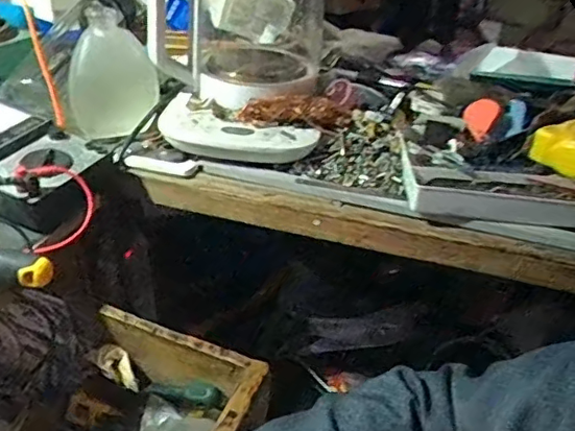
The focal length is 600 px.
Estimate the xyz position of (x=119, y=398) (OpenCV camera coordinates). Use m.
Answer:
(-0.160, 0.174, 0.571)

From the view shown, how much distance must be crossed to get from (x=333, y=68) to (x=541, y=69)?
0.261 metres

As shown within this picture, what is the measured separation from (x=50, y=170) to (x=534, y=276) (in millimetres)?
433

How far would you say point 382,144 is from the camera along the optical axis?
2.068 ft

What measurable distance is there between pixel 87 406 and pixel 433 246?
35.6 cm

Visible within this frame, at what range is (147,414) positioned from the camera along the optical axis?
21.45 inches

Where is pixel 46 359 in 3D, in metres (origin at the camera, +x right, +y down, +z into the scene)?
(-0.235, 0.141, 0.586)

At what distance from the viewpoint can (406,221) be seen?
55.7 cm

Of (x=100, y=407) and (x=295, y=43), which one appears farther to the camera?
(x=295, y=43)

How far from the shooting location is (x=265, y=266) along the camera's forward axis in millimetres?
865

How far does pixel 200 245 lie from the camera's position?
860 mm

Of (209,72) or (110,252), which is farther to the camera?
(110,252)

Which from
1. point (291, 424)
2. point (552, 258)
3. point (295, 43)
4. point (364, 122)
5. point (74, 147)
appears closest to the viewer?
point (291, 424)

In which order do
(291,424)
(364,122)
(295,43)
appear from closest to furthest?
(291,424) < (364,122) < (295,43)

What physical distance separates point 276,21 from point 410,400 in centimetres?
56.5

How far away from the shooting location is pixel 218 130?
1.996 ft

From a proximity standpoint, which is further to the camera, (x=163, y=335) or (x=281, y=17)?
(x=281, y=17)

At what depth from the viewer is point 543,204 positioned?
1.785 feet

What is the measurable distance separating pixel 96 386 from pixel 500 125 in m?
0.475

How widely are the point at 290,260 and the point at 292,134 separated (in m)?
0.278

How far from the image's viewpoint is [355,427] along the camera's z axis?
40.3 cm

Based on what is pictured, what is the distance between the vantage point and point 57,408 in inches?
22.51

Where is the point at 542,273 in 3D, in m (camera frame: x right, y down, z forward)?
(0.223, 0.051, 0.529)
